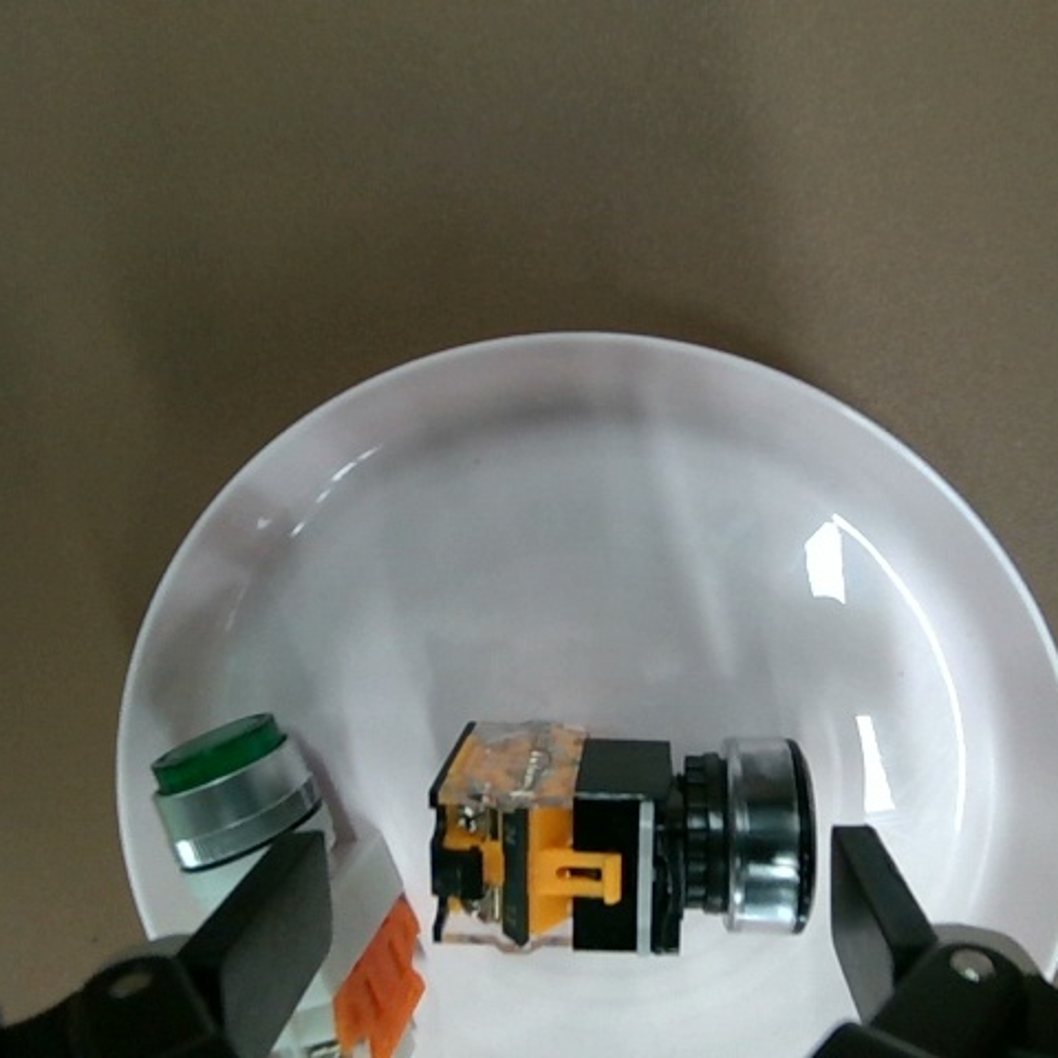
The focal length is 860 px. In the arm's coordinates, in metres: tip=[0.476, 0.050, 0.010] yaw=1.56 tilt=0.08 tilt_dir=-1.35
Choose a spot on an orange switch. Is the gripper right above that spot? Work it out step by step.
Orange switch: at (565, 860)
Spot straight below the gripper: (579, 842)
Error right in the image ≈ 0.000 m
Error up in the image ≈ 0.007 m (as if seen from straight overhead; perspective puts the point's pixel below the landing spot)
Image right, in the arm's axes = (cos(yaw), sin(yaw)) = (cos(1.56), sin(1.56)) = (0.011, 1.000)
Image up, in the arm's axes = (-sin(yaw), cos(yaw)) = (-1.000, 0.011)
Move = error right * image right + error up * image up = 0.000 * (0.011, 1.000) + 0.007 * (-1.000, 0.011) = (-0.007, 0.000) m
New position = tip + move = (0.476, 0.050) + (-0.007, 0.000) = (0.469, 0.050) m
Length of the move = sqrt((-0.007)^2 + 0.000^2) = 0.007 m
Lined up (within 0.02 m)? 0.007 < 0.02, so yes
